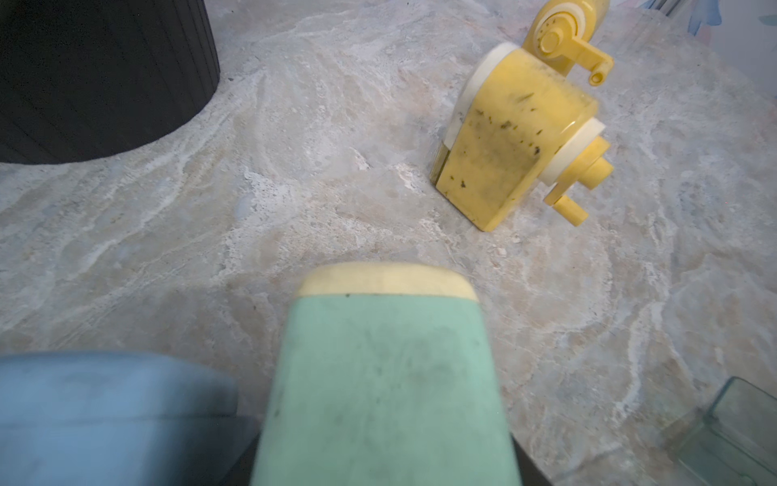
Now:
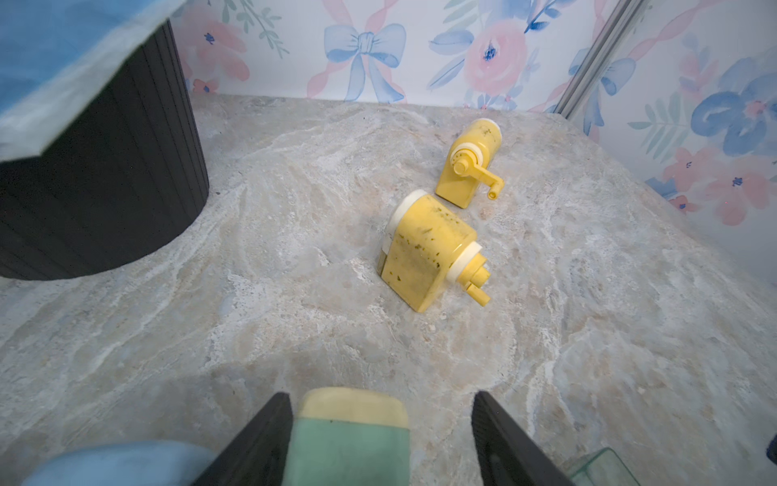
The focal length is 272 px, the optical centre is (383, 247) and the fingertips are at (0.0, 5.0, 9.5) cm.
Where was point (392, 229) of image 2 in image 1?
[465, 105]
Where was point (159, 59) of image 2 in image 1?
out of view
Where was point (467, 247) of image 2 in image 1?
[585, 123]
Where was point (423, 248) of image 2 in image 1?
[515, 125]
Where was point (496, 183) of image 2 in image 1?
[604, 62]
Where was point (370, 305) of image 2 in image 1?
[421, 219]
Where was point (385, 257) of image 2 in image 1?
[447, 155]
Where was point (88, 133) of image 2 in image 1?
out of view
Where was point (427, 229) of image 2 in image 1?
[525, 95]
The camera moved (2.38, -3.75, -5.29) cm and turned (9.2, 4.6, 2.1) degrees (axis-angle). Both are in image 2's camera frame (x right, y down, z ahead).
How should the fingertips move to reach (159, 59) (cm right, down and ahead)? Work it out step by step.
Match in image 1: out of view, so can't triangulate
Estimated depth ≈ 18.8 cm
Right of the camera ≈ -15.5 cm
Down from the camera ≈ -12.2 cm
Offset = (right, down, depth) - fingertips = (-15.5, -12.2, 18.8) - (0.0, 5.0, 9.5) = (-15.5, -17.2, 9.3) cm
Would the fingertips close on that exact spot? no
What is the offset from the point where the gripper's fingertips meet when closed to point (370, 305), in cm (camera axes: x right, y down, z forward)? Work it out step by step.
Match in image 1: (421, 219)
Lens distortion: small, but non-square pixels can throw off triangulation
Estimated depth ≈ 24.7 cm
Right of the camera ≈ -1.2 cm
Down from the camera ≈ 5.0 cm
Offset = (right, down, depth) - fingertips = (-1.2, 5.0, 24.7) - (0.0, 5.0, 9.5) = (-1.2, 0.0, 15.2) cm
Would the fingertips close on that exact spot? no
